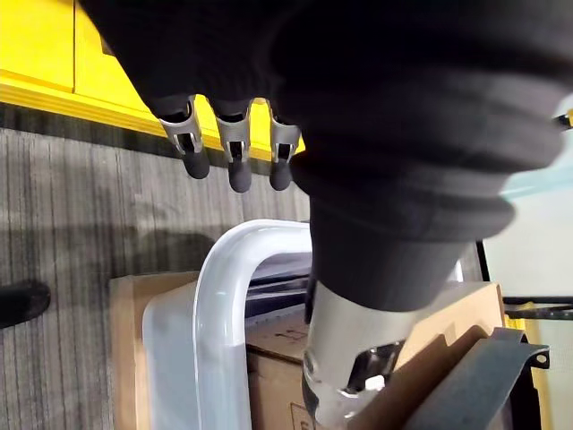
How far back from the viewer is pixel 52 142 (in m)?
0.502

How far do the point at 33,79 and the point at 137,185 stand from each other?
0.866 ft

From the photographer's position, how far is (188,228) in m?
0.639

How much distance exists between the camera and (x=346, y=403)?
4.23 inches

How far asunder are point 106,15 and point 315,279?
0.086 metres

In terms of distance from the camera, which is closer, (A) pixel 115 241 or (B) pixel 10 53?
(B) pixel 10 53

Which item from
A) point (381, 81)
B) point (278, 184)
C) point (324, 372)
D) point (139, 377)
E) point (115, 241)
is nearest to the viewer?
point (381, 81)

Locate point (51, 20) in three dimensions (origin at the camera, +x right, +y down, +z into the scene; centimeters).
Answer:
(-32.2, -27.6, 35.4)

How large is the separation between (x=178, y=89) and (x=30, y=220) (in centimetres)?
56.9

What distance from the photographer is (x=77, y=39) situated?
369mm

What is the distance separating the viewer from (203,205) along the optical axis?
0.672m

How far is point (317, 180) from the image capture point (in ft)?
0.209

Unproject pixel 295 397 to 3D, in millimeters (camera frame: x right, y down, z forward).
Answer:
(3, 98, 155)

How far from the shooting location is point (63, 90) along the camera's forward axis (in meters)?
0.365

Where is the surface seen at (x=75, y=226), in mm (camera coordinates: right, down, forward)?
(-402, 1, 505)

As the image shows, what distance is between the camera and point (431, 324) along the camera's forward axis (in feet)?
0.644

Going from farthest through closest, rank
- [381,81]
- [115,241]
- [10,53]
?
[115,241] → [10,53] → [381,81]

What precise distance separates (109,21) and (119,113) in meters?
0.433

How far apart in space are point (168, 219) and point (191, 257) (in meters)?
0.100

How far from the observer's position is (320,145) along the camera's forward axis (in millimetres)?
61

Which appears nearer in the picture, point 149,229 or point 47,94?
point 47,94

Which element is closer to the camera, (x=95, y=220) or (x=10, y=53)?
(x=10, y=53)

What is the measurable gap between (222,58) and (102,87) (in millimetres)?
439
